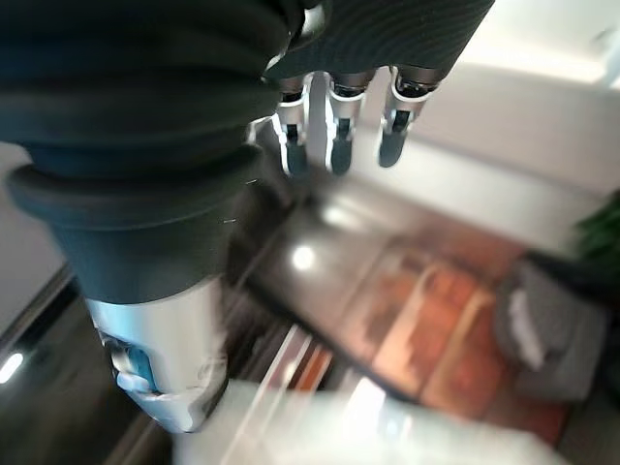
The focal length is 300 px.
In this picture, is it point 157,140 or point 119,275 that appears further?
point 119,275

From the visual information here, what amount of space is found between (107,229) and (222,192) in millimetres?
25

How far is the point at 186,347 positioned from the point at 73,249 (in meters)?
0.103

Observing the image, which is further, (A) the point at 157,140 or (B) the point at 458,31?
(B) the point at 458,31

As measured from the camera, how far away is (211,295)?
5.43 inches

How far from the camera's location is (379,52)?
7.6cm

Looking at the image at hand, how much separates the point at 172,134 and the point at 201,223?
0.027 meters

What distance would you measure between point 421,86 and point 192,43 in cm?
10.1

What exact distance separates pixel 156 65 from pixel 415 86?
105 millimetres

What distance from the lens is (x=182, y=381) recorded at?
17.7cm

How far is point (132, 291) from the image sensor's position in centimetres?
8.3

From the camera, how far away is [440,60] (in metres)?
0.082

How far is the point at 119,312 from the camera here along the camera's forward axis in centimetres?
8.9

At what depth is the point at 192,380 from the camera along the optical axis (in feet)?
0.591

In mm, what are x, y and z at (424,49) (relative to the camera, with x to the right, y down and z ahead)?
(32, -49, 76)

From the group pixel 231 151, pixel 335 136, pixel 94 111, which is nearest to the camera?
pixel 94 111

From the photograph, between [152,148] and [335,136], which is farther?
[335,136]

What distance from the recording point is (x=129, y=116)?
46mm

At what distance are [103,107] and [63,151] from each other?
0.64 inches

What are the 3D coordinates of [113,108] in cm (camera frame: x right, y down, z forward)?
(-2.7, -2.0, 4.5)

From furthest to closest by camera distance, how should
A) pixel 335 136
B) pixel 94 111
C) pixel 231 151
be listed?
1. pixel 335 136
2. pixel 231 151
3. pixel 94 111

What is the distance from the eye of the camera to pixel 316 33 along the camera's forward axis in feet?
0.200

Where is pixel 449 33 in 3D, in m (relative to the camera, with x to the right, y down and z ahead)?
(0.036, -0.050, 0.072)
